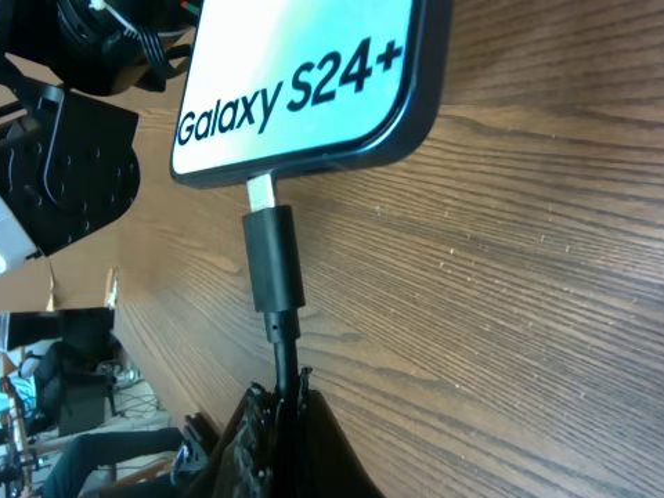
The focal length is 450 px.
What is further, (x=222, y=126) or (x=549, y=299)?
(x=549, y=299)

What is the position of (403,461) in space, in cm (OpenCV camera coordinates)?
(4.8, 14.3, 30.7)

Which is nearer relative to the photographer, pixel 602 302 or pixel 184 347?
pixel 602 302

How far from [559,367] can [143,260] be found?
0.644 meters

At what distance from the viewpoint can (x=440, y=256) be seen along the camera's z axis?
0.285 metres

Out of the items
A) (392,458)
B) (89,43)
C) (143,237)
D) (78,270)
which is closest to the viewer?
(89,43)

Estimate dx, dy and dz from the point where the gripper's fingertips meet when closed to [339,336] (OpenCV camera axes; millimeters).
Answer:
(13, 34, 260)

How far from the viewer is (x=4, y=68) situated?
18.8 cm

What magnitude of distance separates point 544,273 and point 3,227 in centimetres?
26.5

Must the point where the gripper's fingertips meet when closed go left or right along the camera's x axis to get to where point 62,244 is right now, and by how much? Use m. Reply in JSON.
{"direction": "left", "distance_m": 0.127}

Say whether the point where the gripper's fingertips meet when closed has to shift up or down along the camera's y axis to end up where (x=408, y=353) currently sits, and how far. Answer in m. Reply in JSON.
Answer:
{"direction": "down", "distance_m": 0.035}

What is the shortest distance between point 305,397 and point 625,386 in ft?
0.624

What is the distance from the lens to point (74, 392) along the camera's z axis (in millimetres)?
3395

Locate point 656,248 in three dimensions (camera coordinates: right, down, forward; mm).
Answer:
(139, 0, 203)

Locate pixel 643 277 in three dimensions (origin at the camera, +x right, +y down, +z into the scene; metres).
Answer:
(0.136, 0.012, 0.207)

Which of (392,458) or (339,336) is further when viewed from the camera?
(339,336)

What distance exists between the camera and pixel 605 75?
217 millimetres

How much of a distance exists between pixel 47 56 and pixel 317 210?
0.216m

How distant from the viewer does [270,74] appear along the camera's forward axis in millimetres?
86

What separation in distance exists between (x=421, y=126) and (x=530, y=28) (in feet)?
0.728

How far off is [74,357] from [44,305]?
3322 mm

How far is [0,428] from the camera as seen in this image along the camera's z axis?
2.775 m

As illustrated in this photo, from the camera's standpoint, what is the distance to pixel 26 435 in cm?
284.9

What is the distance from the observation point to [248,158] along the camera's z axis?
8.6 centimetres

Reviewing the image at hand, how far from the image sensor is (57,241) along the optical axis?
0.212 metres

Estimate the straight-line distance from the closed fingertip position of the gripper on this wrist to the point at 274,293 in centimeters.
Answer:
2.6

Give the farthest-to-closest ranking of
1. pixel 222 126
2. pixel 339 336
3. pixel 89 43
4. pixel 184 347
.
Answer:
pixel 184 347 > pixel 339 336 > pixel 89 43 > pixel 222 126
